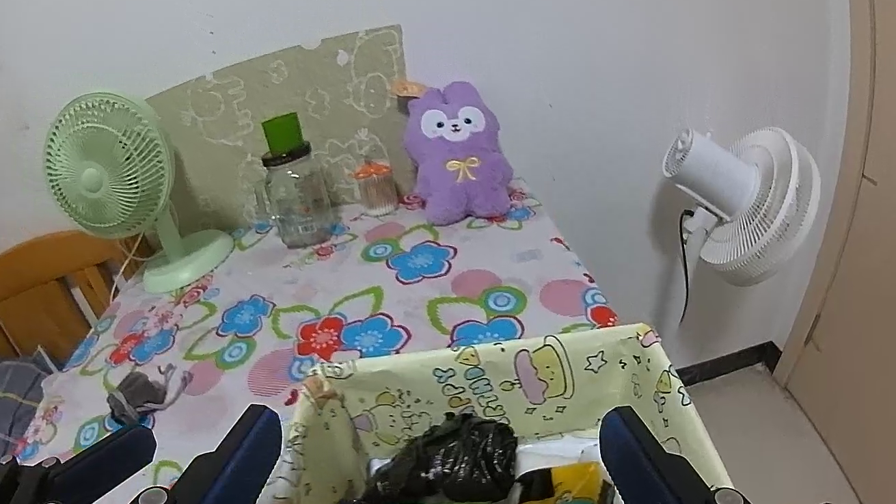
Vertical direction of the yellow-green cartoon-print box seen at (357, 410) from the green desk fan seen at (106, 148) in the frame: down
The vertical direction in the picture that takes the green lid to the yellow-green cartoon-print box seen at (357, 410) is down.
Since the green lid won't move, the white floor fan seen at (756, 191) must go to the left in the image to meet it.
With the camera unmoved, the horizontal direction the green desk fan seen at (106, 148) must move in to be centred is right.
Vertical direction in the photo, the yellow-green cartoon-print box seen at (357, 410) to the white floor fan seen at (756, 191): up.
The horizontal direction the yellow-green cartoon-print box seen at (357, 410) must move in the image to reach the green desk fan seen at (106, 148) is left.
